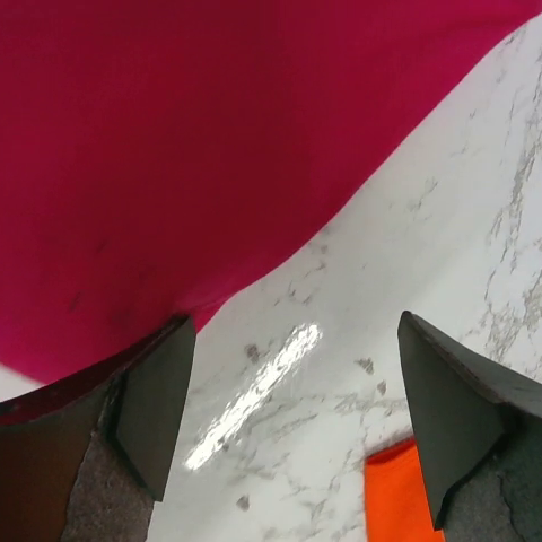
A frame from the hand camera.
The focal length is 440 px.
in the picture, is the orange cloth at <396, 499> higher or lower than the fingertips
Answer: Lower.
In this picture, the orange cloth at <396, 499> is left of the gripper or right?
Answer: Right.
